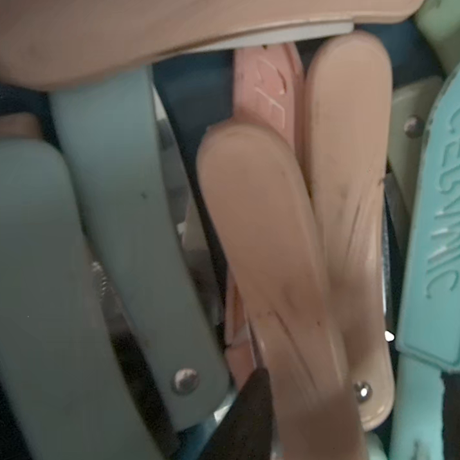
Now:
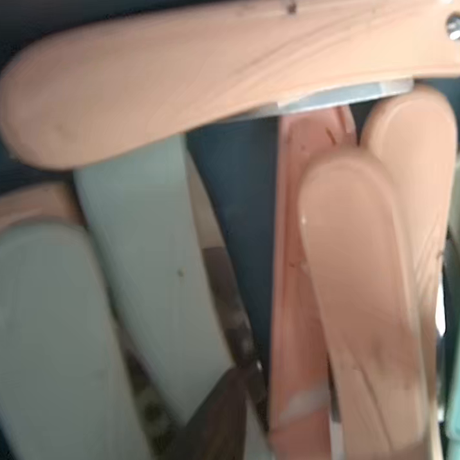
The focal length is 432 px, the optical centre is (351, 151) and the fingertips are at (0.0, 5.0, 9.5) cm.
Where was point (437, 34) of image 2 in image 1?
out of view
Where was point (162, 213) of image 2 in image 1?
[128, 136]
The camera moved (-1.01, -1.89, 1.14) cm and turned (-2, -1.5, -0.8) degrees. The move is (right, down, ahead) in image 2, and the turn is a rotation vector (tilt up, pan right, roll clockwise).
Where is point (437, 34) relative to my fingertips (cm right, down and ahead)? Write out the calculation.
Same point in image 1: out of view, so can't triangulate
Depth ≈ 9.1 cm
Right of the camera ≈ 1.8 cm
Down from the camera ≈ -2.3 cm
From the fingertips = (right, down, depth) - fingertips = (1.8, -2.3, 9.1) - (0.0, 5.0, 9.5) = (1.8, -7.3, -0.4) cm
Is that point where the fingertips would close? no
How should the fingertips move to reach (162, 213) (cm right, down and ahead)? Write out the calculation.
Same point in image 1: (128, 136)
Lens distortion: small
Corrected for the turn = (128, 136) rotated by (2, 1.5, 0.8) degrees = (142, 118)
Parallax in y = 118 - 213 = -95 px
Pixels from centre = 118 - 151 = -33 px
Depth = (focal length × move down - pixels from centre × move ahead) / parallax = (432 × (-1.89) - (-33) × 1.14) / (-95) = (-816.48 - (-37.62)) / (-95) = -778.86 / (-95) = 8.2 cm
Right of the camera = (x - centre x) × depth / focal length = (162 - 351) × 8.2 / 432 = -3.6 cm
Down from the camera = (y - centre y) × depth / focal length = (213 - 151) × 8.2 / 432 = 1.2 cm
From the fingertips = (right, down, depth) - fingertips = (-3.6, 1.2, 8.2) - (0.0, 5.0, 9.5) = (-3.6, -3.8, -1.3) cm
Is that point where the fingertips would close? no
